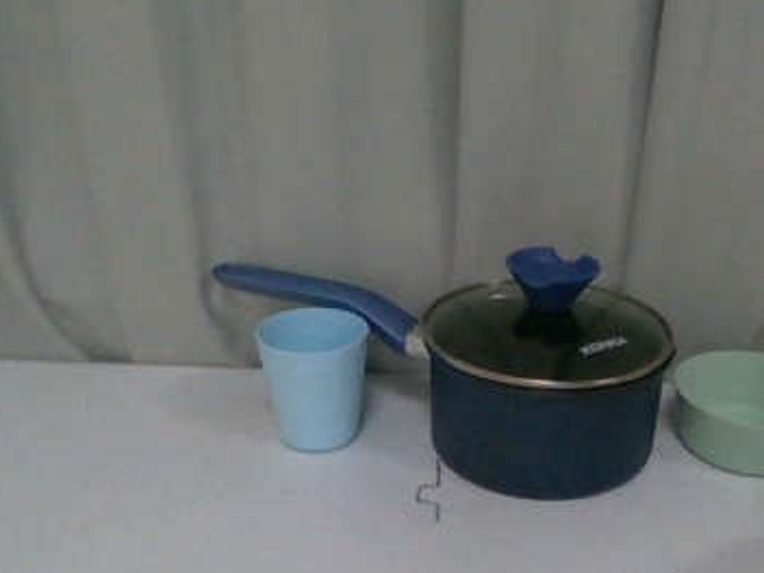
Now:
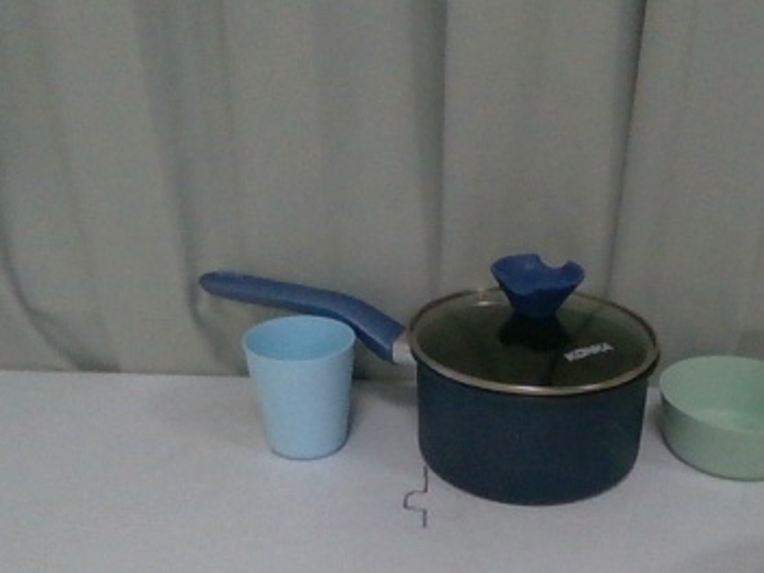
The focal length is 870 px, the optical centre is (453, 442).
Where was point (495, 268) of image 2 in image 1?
[510, 260]
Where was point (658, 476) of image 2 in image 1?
[672, 471]
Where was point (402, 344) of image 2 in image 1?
[415, 336]
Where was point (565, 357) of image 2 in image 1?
[580, 350]
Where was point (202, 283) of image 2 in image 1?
[215, 274]
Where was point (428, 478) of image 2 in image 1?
[441, 472]
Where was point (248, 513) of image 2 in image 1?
[260, 505]
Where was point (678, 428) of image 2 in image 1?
[693, 424]
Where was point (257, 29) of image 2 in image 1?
[272, 18]
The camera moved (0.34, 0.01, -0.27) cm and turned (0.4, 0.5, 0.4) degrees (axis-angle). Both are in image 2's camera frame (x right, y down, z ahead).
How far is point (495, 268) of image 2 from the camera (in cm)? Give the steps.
Same point in image 1: (510, 260)
Lens distortion: small
With the camera's turn undone = (510, 260) rotated by (-0.4, -0.5, -0.4) degrees = (501, 266)
Parallax in x = 501 - 495 = 6 px, too small to triangulate
Depth by eye ≈ 57.3 cm
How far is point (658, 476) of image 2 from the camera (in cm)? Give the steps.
Same point in image 1: (672, 471)
Lens distortion: small
With the camera's turn undone = (672, 471) rotated by (-0.4, -0.5, -0.4) degrees = (664, 476)
Parallax in x = 664 - 658 = 6 px, too small to triangulate
Depth by eye ≈ 61.1 cm
